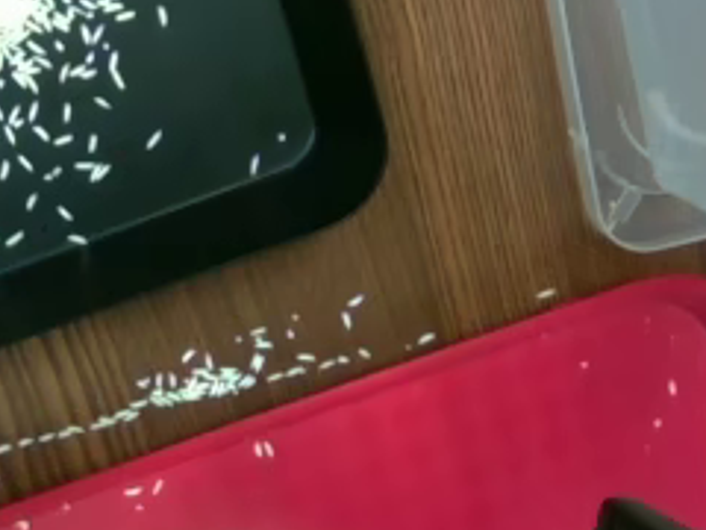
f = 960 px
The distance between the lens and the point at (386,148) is 31.2 cm.
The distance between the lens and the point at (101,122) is 30.4 cm.
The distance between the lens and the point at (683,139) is 35.9 cm.
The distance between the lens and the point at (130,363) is 33.6 cm.
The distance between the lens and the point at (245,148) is 32.3 cm.
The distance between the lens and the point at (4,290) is 30.6 cm.
